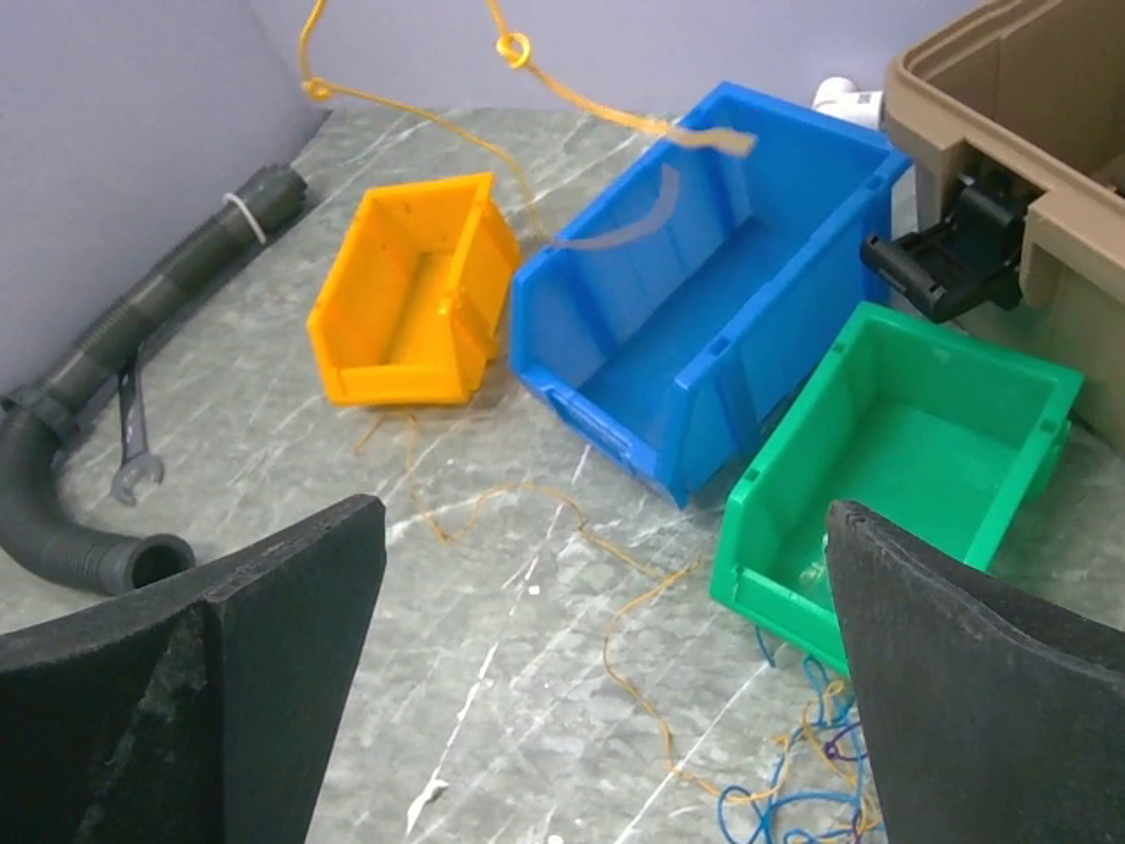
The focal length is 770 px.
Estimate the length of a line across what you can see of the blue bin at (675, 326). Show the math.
Physical size ~ 24.7 cm
Edges: (579, 429), (840, 121)
Apparent size = sqrt((840 - 579)**2 + (429 - 121)**2) = 404 px
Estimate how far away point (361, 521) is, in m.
0.135
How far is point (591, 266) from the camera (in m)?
0.504
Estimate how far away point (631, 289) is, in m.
0.542
